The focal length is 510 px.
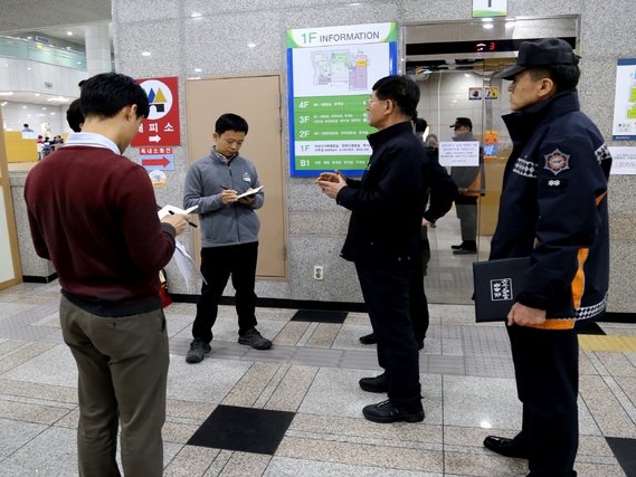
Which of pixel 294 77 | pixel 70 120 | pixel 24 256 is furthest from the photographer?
pixel 24 256

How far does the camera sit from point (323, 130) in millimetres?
4215

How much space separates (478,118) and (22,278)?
16.2 ft

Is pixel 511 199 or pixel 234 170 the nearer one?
pixel 511 199

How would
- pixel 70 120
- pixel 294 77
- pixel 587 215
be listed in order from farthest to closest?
pixel 294 77
pixel 70 120
pixel 587 215

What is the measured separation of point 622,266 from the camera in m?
3.96

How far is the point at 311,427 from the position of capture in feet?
8.41

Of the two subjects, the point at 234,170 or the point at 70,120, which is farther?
the point at 234,170

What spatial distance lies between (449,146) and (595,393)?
222cm

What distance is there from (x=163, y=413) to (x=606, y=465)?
1.88 meters

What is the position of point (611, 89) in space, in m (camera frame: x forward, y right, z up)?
(3.79, 2.18, 1.10)

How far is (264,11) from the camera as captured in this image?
13.7ft

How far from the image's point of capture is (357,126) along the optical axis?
4151mm

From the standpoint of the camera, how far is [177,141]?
14.9ft

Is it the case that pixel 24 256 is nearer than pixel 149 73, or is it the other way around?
pixel 149 73

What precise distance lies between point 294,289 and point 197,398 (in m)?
1.75

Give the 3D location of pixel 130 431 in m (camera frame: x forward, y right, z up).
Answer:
(1.69, -0.62, -0.64)

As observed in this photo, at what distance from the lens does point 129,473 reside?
1.72 metres

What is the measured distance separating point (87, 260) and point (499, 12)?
3.54 m

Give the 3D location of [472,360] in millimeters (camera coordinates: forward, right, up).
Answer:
(3364, 1016, -803)

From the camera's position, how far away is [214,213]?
3349 mm

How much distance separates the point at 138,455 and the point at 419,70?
357 centimetres

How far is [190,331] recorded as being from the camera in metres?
4.00
